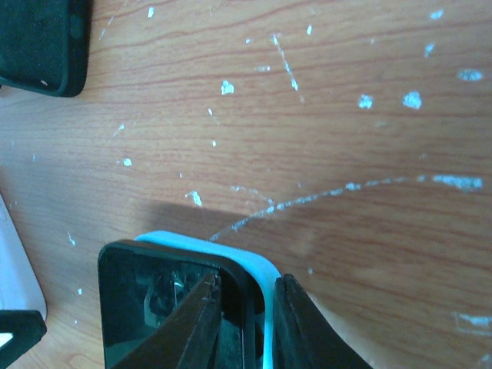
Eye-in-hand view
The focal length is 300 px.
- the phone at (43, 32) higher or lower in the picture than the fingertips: higher
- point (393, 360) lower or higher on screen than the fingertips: lower
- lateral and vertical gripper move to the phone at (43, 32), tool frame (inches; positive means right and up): (-4.7, 2.8)
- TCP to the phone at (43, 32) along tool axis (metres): 0.122
